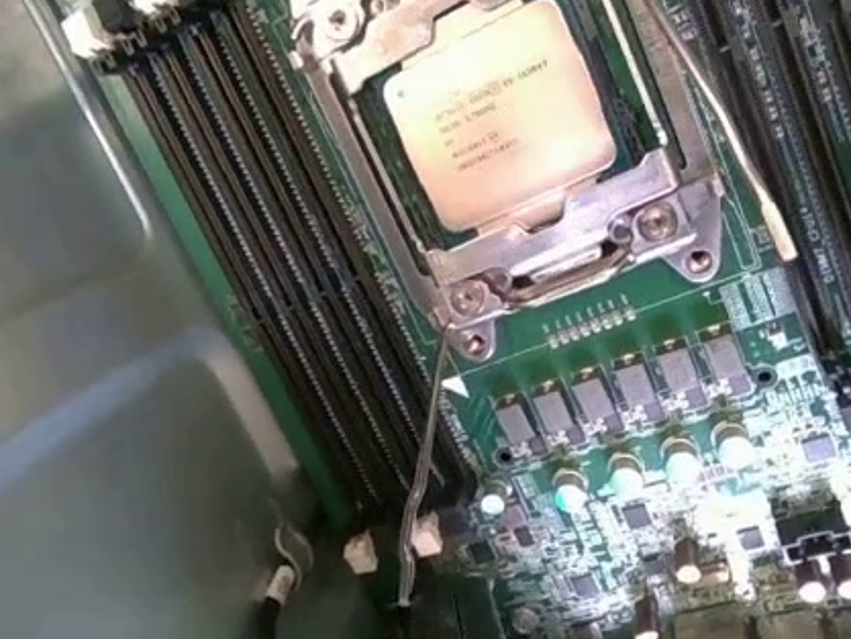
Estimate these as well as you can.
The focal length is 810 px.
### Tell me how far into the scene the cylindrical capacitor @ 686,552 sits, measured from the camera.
20.5cm.

